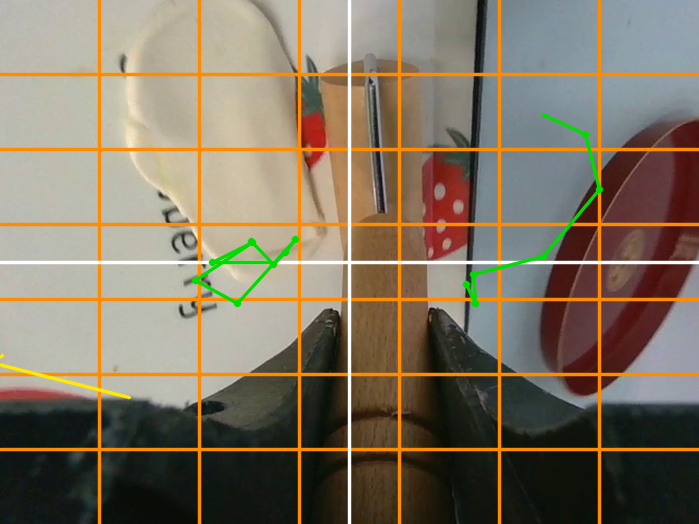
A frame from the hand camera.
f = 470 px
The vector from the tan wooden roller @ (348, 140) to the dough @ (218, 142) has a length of 2in.
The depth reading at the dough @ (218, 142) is 7in.
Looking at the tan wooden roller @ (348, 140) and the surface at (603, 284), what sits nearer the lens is the tan wooden roller @ (348, 140).
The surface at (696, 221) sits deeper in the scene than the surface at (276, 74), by 13in.
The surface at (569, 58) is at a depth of 12in.
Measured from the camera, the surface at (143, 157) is 7in away.
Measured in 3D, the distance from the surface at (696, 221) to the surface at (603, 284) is 7in.
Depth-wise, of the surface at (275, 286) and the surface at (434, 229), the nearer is the surface at (275, 286).
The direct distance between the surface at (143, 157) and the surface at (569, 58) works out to 11in.
